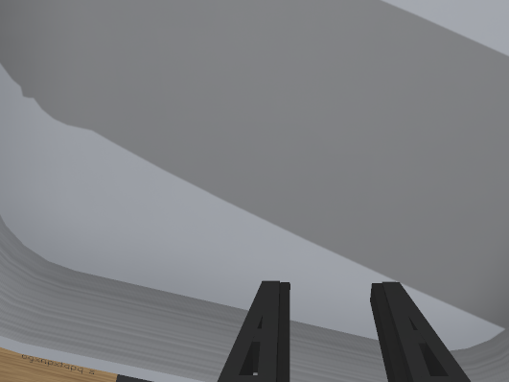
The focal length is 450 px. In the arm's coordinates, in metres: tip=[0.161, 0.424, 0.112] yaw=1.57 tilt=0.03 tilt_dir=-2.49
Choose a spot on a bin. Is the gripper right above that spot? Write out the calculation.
Bin: pixel (293, 141)
Where the gripper would land: (314, 121)
Error right in the picture ≈ -0.009 m
Error up in the picture ≈ -0.010 m
Picture right, in the arm's axes = (cos(yaw), sin(yaw)) = (cos(1.57), sin(1.57)) = (0.001, 1.000)
Picture up, in the arm's axes = (-sin(yaw), cos(yaw)) = (-1.000, 0.001)
Move = error right · picture right + error up · picture up = -0.009 · (0.001, 1.000) + (-0.010) · (-1.000, 0.001) = (0.010, -0.009) m
New position = tip + move = (0.161, 0.424) + (0.010, -0.009) = (0.171, 0.415) m
Length of the move = √(0.010² + (-0.009)²) = 0.013 m
Lined up (within 0.02 m)? 0.013 < 0.02, so yes
